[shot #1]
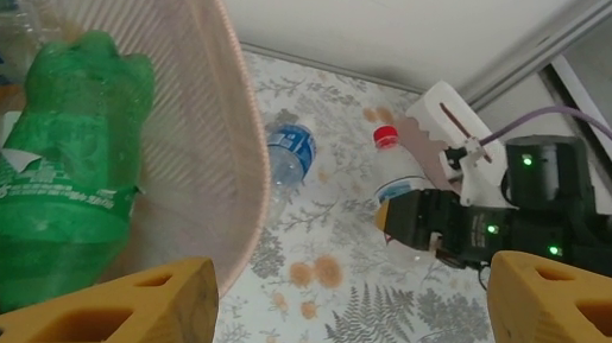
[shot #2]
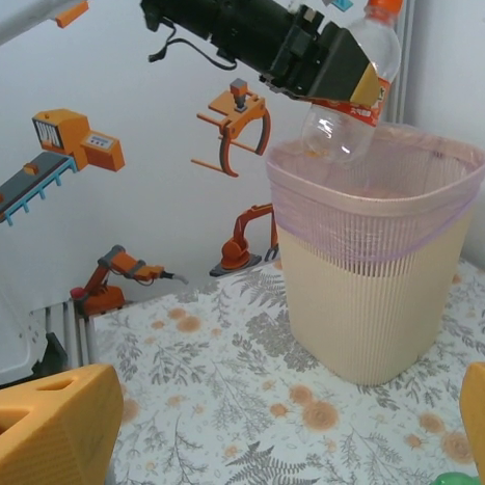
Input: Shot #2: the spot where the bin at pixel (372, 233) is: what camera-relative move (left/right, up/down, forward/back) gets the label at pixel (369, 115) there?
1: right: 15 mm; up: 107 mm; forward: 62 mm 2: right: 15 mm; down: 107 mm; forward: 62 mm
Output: 2: right: 15 mm; down: 107 mm; forward: 62 mm
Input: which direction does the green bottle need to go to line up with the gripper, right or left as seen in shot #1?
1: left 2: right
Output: 2: right
